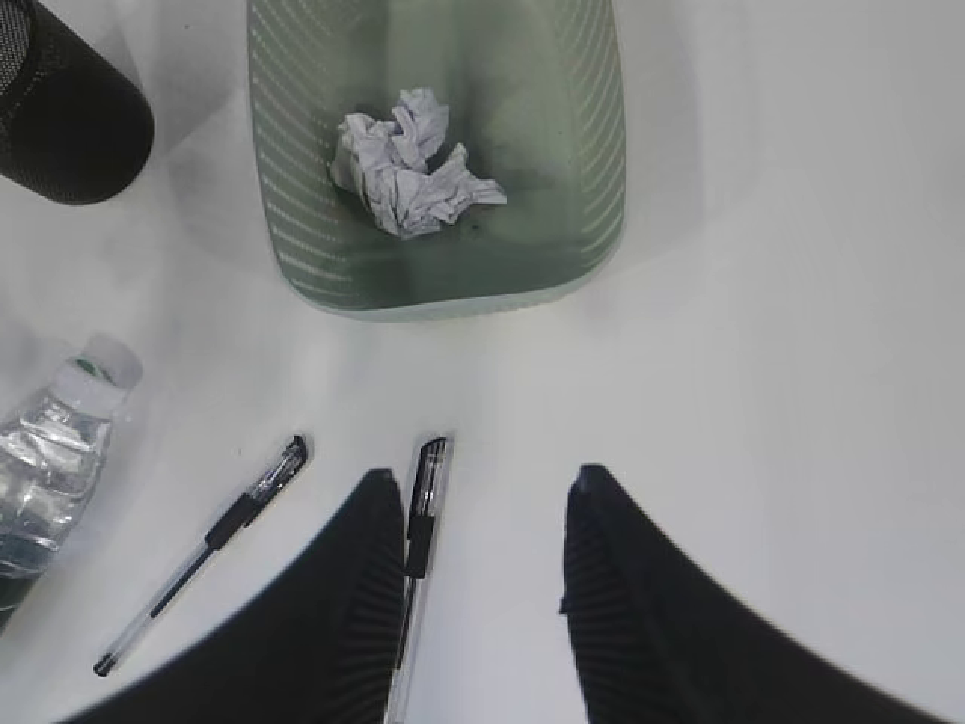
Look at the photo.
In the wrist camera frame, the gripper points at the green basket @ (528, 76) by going up.
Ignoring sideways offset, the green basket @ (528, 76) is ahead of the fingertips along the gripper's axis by 31.7 cm.
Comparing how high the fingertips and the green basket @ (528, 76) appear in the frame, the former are lower.
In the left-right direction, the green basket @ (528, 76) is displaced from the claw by 3.3 cm right.
